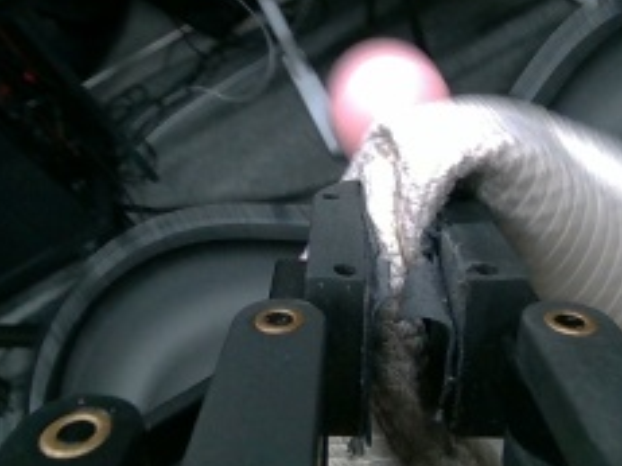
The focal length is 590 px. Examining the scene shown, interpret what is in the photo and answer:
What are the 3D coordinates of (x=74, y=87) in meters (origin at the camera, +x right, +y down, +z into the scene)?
(-0.517, -0.320, 1.286)

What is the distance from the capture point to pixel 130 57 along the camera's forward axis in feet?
6.688

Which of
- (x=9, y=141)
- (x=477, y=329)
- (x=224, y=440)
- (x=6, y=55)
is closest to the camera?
(x=224, y=440)

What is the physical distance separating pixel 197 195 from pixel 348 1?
33.47 inches

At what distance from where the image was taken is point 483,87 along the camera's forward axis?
4.592 ft

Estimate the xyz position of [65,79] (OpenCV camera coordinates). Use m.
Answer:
(-0.527, -0.332, 1.265)

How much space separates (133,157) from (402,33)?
0.837m

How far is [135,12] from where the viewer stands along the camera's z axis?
6.330 feet

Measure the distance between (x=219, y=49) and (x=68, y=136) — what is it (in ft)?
1.928

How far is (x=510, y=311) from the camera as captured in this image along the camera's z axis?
7.6 cm

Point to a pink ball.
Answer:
(389, 87)

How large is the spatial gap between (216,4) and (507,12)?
36.27 inches

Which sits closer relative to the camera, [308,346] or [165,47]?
[308,346]

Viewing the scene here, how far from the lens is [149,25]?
1.981 m

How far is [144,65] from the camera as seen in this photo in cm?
207.5

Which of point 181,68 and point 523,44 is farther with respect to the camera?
point 181,68

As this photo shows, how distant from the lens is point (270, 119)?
1.661 meters

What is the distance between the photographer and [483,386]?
79mm
